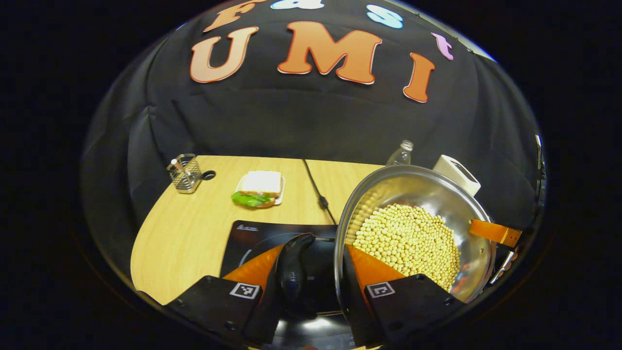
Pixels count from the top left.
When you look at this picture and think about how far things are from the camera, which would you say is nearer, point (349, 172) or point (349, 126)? Looks like point (349, 172).
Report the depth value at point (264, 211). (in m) 0.281 meters.
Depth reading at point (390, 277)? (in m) Roughly 0.064 meters.
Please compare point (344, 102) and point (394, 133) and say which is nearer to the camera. The closer one is point (344, 102).
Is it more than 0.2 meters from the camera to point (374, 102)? Yep.
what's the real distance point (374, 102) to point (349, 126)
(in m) That's roughly 0.147 meters.
